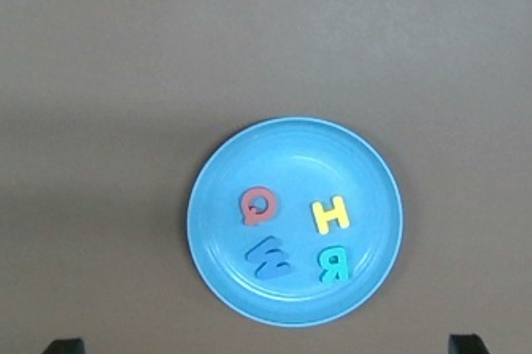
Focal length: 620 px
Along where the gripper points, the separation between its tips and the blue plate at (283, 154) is 40.7 cm.
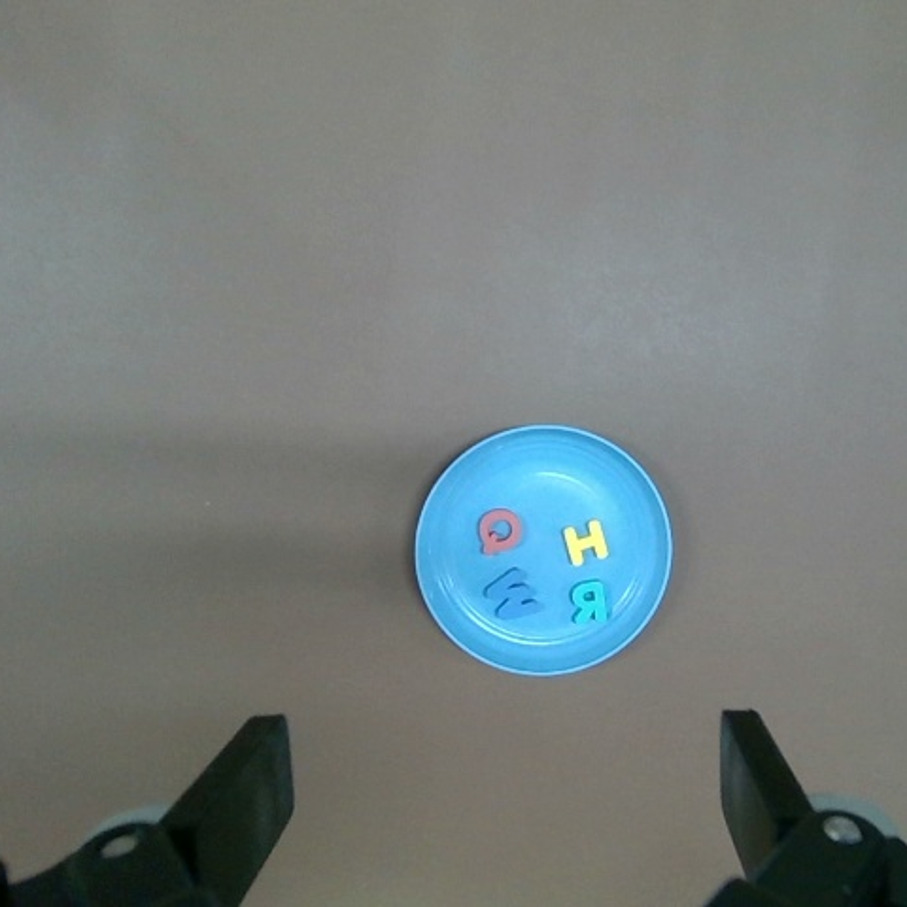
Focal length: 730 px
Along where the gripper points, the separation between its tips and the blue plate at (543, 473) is 40.8 cm.
